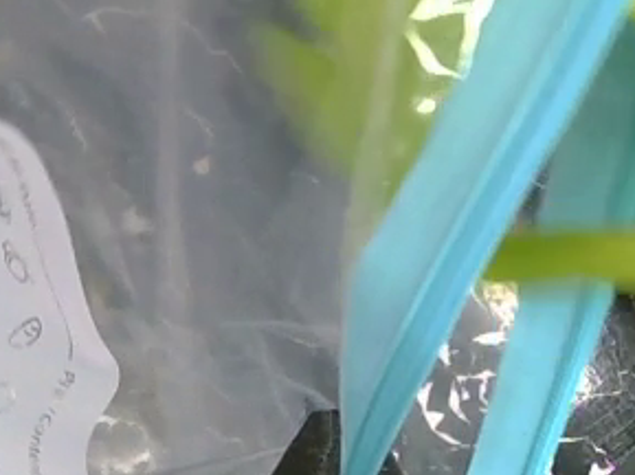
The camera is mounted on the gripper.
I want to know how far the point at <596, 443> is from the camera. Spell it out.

three hundred thirty-six millimetres

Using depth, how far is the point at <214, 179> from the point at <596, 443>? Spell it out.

one hundred eighty-three millimetres

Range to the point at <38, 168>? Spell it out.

three hundred nine millimetres

